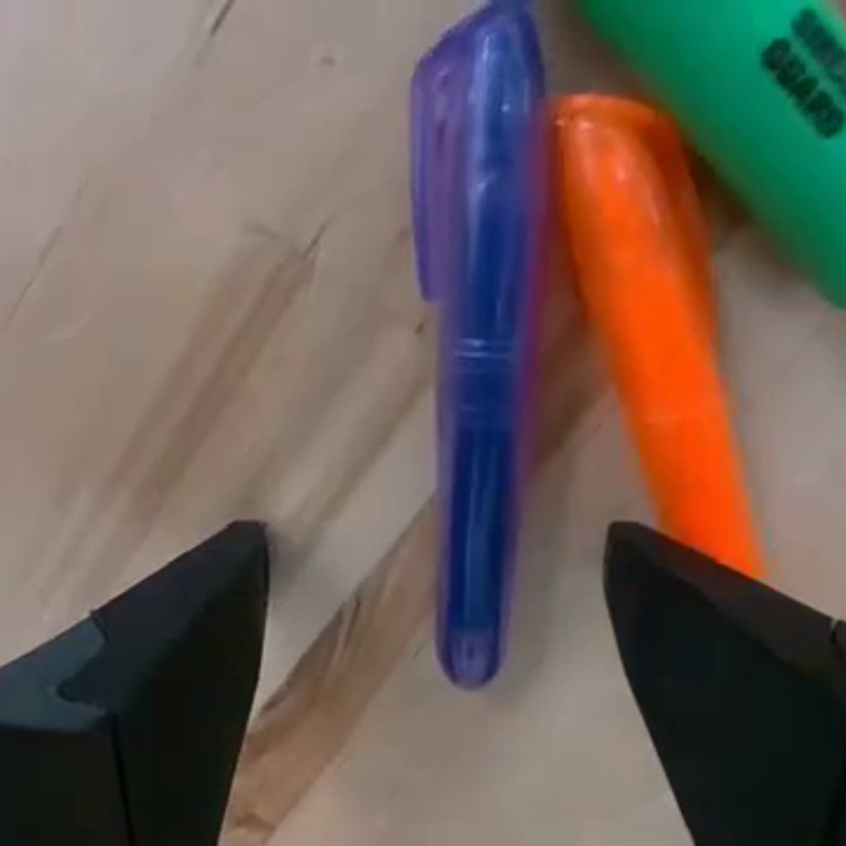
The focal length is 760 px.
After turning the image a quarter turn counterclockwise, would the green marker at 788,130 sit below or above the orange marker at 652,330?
above
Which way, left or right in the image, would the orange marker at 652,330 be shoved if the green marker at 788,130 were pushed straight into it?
left
